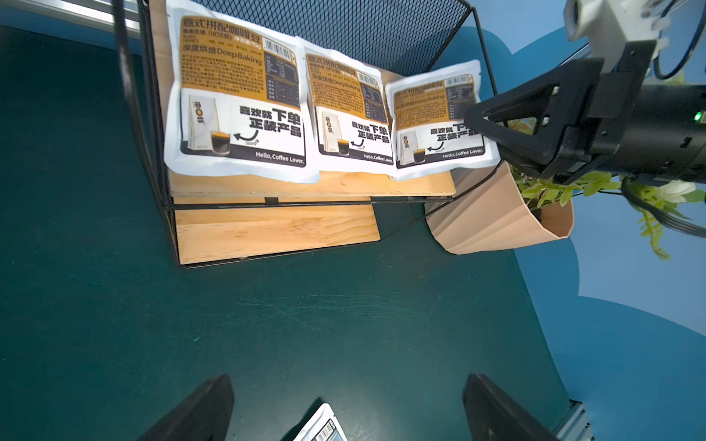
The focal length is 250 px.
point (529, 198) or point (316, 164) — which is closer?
point (316, 164)

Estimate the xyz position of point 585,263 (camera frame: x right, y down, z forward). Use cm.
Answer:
(52.9, 7.2, 55.3)

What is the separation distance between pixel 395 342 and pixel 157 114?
38.1 centimetres

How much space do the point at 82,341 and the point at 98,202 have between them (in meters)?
0.128

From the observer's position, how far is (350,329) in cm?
35.6

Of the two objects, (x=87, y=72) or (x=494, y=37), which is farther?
(x=494, y=37)

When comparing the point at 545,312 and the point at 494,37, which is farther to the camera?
the point at 545,312

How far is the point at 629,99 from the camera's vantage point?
144 millimetres

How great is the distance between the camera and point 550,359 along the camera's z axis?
1.915 ft

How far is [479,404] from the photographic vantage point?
7.5 cm

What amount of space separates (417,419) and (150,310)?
1.248 feet

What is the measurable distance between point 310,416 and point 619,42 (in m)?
0.441

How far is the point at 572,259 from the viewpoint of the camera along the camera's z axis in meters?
0.568

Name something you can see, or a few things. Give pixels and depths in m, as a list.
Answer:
- shelf (275,229): 0.328 m

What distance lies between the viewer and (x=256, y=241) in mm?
313

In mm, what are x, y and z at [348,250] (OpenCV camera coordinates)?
(-3, 32, 387)

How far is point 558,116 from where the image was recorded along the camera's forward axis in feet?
0.562

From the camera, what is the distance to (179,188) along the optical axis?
15.0 cm
